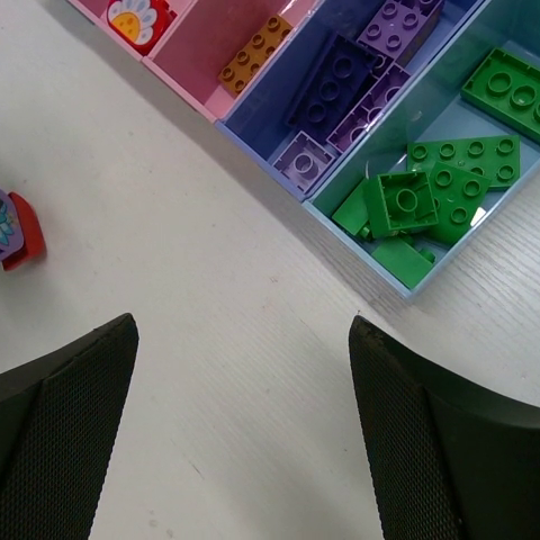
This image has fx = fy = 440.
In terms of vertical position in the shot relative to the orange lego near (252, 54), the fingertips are further down.
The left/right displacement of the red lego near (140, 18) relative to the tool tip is 9 cm left.
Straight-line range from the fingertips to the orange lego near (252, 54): 26 cm.
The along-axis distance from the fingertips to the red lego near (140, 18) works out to 29 cm.
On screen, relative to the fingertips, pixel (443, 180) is higher.
